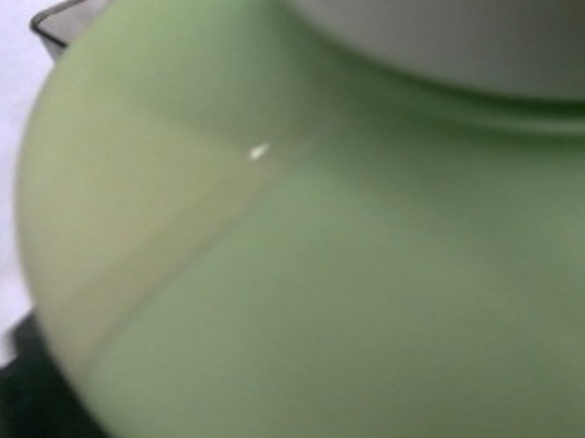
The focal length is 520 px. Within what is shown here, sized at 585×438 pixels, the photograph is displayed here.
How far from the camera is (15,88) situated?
361 millimetres

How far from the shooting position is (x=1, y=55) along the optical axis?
38.6cm

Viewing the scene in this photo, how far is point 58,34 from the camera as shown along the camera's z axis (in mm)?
253

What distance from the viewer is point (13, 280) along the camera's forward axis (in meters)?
0.263
